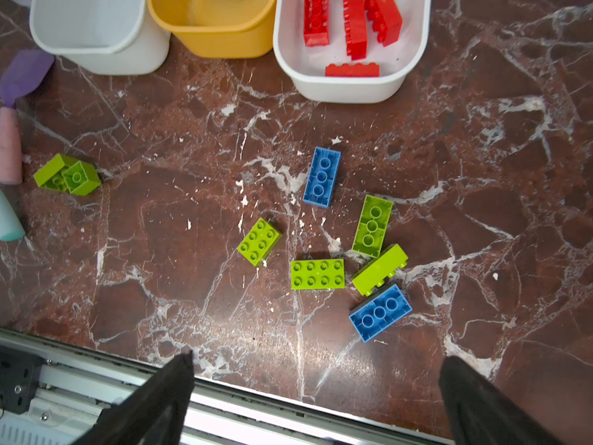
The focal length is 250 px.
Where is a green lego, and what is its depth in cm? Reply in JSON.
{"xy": [313, 274], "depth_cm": 30.0}
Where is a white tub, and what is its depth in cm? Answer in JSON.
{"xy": [303, 62], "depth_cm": 33.6}
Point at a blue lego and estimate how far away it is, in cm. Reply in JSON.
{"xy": [386, 308], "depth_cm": 29.6}
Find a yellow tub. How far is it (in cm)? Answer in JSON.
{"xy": [211, 32], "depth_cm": 29.4}
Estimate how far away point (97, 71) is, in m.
0.36
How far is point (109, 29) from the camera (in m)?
0.39
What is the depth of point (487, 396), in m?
0.07
